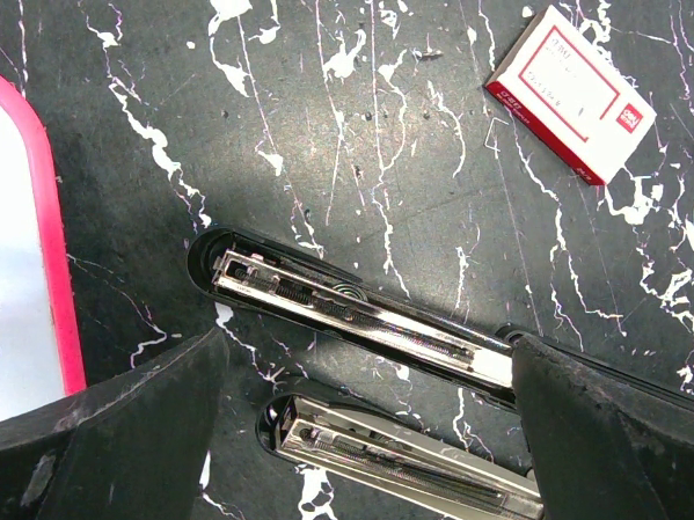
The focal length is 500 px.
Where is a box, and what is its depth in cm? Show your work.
Pixel: (554, 81)
Edge pixels: (537, 135), (607, 62)
Size in pixels = √((607 - 537)² + (135 - 62)²) = 101 px
True size ≈ 4.1 cm
Distance from the camera = focal length × true size / size in pixels = 500 × 4.1 / 101 = 20.3 cm
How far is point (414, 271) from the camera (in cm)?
21.6
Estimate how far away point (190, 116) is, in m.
0.187
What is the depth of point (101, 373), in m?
0.195
